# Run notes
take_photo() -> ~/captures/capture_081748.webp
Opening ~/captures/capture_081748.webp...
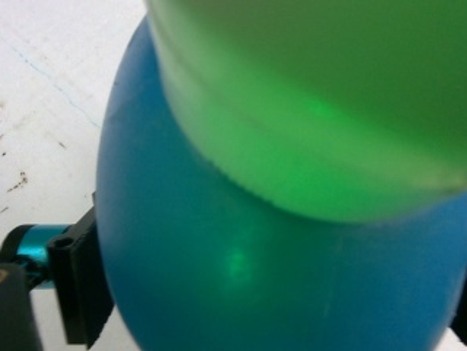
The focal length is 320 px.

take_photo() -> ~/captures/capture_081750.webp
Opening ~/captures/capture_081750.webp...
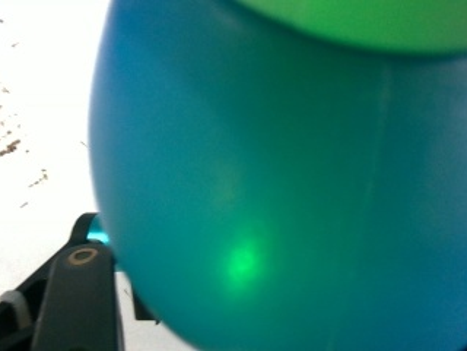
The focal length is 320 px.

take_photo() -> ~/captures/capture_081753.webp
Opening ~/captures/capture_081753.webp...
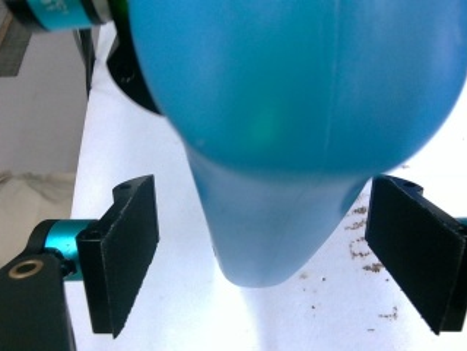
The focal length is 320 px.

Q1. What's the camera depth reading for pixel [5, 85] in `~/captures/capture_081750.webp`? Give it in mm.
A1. 227 mm

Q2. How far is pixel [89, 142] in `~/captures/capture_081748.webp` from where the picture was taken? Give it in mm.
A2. 212 mm

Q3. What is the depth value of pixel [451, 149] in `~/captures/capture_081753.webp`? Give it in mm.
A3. 283 mm

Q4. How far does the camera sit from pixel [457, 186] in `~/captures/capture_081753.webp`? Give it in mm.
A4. 268 mm

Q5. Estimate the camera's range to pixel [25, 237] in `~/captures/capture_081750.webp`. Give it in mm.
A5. 183 mm

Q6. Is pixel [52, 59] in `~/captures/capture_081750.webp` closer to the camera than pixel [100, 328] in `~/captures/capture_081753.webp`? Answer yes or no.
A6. no

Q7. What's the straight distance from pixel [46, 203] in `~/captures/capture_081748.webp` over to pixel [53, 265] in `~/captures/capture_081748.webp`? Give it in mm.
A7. 134 mm

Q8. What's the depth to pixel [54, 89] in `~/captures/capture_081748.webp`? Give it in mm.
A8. 223 mm

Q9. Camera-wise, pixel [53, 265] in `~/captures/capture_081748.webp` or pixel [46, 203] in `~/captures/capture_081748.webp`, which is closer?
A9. pixel [53, 265] in `~/captures/capture_081748.webp`

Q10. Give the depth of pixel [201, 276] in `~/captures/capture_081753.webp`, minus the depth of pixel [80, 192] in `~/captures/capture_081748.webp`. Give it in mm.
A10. 39 mm

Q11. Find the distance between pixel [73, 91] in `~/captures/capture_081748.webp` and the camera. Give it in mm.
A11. 224 mm

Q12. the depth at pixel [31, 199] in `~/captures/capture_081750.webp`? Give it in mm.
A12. 193 mm

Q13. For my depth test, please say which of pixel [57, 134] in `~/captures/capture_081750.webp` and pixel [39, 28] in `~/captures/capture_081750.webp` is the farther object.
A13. pixel [39, 28] in `~/captures/capture_081750.webp`

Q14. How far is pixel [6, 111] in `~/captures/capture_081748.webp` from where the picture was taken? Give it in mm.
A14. 213 mm

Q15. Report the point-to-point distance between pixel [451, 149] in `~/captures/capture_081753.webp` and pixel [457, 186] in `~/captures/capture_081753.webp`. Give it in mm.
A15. 36 mm

